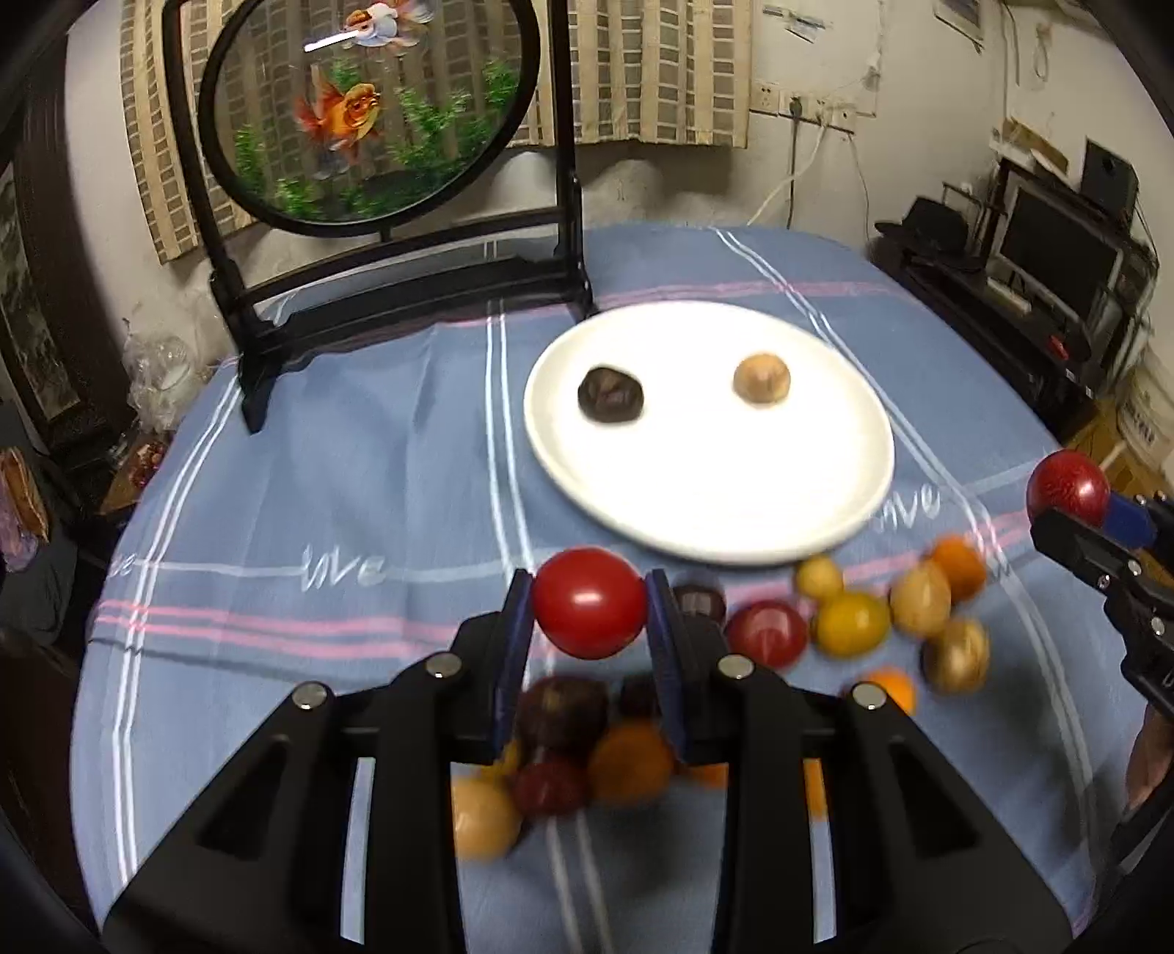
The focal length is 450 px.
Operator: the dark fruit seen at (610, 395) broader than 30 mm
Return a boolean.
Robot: true
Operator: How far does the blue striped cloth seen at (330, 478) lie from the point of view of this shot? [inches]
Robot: It's about 11.4 in away.
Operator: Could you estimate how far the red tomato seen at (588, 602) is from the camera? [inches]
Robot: Around 4.2 in.
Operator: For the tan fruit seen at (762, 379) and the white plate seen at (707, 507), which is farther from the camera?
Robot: The farther one is the tan fruit.
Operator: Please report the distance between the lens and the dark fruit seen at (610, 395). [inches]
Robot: Depth: 11.8 in.
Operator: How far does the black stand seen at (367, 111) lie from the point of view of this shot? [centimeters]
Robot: Roughly 25.1 cm.
